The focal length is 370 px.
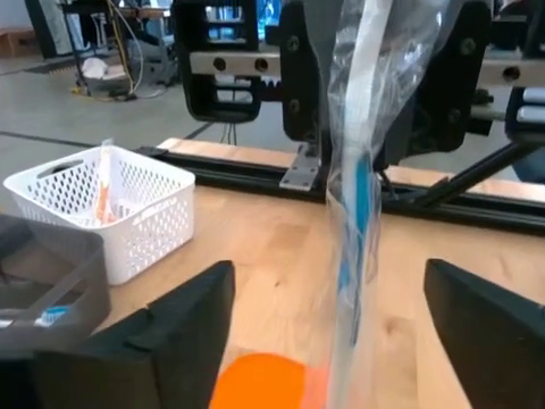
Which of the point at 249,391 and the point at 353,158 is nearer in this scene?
the point at 353,158

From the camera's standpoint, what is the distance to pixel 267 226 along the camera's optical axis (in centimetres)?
51.8

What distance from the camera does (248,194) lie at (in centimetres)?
59.7

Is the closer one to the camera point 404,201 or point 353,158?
point 353,158

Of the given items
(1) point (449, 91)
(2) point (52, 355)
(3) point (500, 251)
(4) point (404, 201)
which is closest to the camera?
(2) point (52, 355)

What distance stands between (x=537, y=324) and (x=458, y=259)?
16.93 inches

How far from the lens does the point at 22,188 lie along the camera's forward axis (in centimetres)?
46.2

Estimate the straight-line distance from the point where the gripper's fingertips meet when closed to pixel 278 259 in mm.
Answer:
350

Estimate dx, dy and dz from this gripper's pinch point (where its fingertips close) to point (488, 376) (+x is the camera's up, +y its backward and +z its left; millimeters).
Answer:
(-16, 34, -29)

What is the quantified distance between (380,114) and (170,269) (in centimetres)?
39.2

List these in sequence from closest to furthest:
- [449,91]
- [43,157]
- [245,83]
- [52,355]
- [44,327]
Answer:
[52,355] → [449,91] → [245,83] → [44,327] → [43,157]

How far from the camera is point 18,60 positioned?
5.318 metres

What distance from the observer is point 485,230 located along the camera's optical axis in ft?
1.656

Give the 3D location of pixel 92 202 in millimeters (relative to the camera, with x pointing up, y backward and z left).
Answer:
(2, -545, 259)

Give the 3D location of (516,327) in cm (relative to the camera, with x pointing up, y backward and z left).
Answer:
(-2.3, -6.6, -4.6)

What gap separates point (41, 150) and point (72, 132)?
1.115ft

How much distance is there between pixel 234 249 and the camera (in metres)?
0.473

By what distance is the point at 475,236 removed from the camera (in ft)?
1.613

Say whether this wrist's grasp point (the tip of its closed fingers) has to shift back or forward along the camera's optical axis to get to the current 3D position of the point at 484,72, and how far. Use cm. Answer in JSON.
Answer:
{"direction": "forward", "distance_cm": 3.0}

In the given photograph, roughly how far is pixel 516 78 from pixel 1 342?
0.351 m

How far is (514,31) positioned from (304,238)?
1.240 ft

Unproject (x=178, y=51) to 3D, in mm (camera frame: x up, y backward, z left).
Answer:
(70, -170, 42)

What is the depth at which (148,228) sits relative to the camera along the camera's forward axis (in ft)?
1.352

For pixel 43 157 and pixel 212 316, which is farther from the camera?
pixel 43 157

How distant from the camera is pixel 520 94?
147 millimetres

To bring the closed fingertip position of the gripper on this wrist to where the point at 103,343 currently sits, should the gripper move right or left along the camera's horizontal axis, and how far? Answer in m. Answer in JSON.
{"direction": "left", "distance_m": 0.044}

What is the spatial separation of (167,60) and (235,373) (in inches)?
179.20
